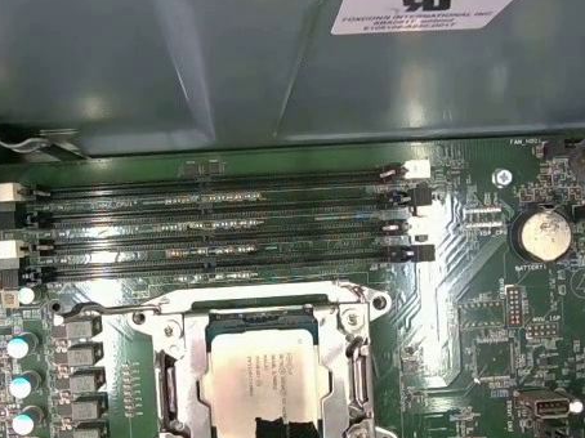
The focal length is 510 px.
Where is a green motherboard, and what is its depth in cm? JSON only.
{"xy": [476, 321], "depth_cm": 20.6}
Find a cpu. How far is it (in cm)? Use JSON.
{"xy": [269, 376], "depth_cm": 19.5}
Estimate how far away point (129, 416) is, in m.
0.202
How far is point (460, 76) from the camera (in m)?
0.130
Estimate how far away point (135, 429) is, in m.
0.202
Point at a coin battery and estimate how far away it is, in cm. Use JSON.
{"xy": [545, 237], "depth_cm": 20.0}
